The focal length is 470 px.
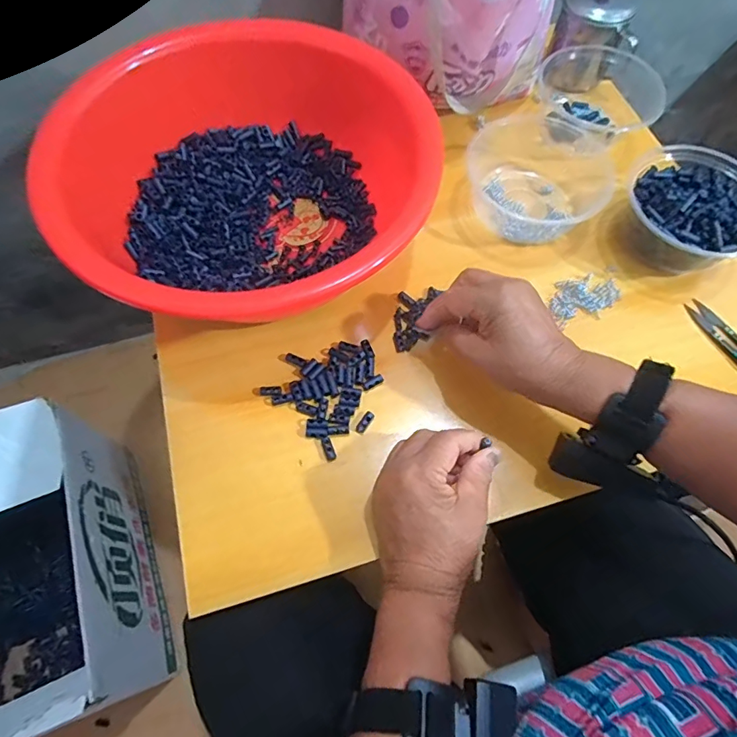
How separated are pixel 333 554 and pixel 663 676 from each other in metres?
0.22

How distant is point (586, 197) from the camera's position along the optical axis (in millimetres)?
502

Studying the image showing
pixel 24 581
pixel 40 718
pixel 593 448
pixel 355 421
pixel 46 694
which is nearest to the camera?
pixel 593 448

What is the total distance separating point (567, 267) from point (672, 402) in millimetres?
217

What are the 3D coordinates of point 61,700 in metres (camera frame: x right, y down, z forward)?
(-0.346, 0.373, 0.533)

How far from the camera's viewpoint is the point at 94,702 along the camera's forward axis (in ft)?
1.67

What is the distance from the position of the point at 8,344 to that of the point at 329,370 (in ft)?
2.64

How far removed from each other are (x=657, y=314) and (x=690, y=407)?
198mm

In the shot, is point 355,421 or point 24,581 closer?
point 355,421

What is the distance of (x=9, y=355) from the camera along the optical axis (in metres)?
0.92

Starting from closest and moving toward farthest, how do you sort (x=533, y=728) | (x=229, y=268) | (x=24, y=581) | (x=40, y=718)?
(x=533, y=728)
(x=229, y=268)
(x=40, y=718)
(x=24, y=581)

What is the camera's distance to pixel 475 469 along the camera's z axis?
349 mm

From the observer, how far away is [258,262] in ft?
1.51

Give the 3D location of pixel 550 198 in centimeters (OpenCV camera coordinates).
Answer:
(19.9, -18.5, 51.6)

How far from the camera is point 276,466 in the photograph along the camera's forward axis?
391mm

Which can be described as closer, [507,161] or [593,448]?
[593,448]

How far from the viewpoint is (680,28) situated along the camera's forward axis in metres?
0.66

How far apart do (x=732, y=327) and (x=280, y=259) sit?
435 millimetres

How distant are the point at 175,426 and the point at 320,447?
0.12 meters

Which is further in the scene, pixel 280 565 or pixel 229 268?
pixel 229 268

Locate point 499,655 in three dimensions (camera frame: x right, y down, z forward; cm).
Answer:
(21.0, 45.9, 75.7)

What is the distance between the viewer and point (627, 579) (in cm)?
40.5

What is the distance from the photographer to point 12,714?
0.55 m
